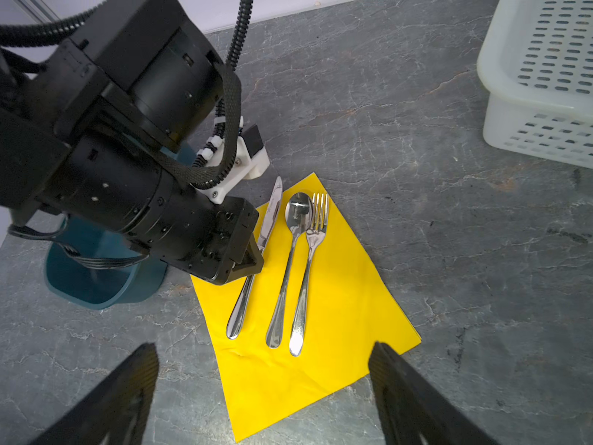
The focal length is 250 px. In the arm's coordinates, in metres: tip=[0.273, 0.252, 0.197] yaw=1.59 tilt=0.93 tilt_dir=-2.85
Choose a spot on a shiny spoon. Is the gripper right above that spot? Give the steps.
Shiny spoon: pixel (297, 210)
Spot straight below the gripper: (322, 339)
Offset right in the picture ≈ -0.013 m
Offset up in the picture ≈ 0.128 m
Picture right, in the arm's axes = (cos(yaw), sin(yaw)) = (cos(1.59), sin(1.59)) = (-0.019, 1.000)
Picture up, in the arm's axes = (-sin(yaw), cos(yaw)) = (-1.000, -0.019)
Move = offset right * picture right + offset up * picture up = -0.013 * (-0.019, 1.000) + 0.128 * (-1.000, -0.019) = (-0.128, -0.015) m
New position = tip + move = (0.273, 0.252) + (-0.128, -0.015) = (0.145, 0.237) m
Length of the move = sqrt((-0.128)^2 + (-0.015)^2) = 0.129 m
Lined up (within 0.02 m)? 0.129 >= 0.02, so no
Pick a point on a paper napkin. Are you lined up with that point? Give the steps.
Paper napkin: pixel (326, 327)
Spot straight below the gripper: (322, 339)
Offset right in the picture ≈ 0.005 m
Offset up in the picture ≈ 0.010 m
Picture right, in the arm's axes = (cos(yaw), sin(yaw)) = (cos(1.59), sin(1.59)) = (-0.019, 1.000)
Picture up, in the arm's axes = (-sin(yaw), cos(yaw)) = (-1.000, -0.019)
Move = offset right * picture right + offset up * picture up = 0.005 * (-0.019, 1.000) + 0.010 * (-1.000, -0.019) = (-0.010, 0.005) m
New position = tip + move = (0.273, 0.252) + (-0.010, 0.005) = (0.263, 0.257) m
Length of the move = sqrt((-0.010)^2 + 0.005^2) = 0.011 m
Lined up (within 0.02 m)? 0.011 < 0.02, so yes
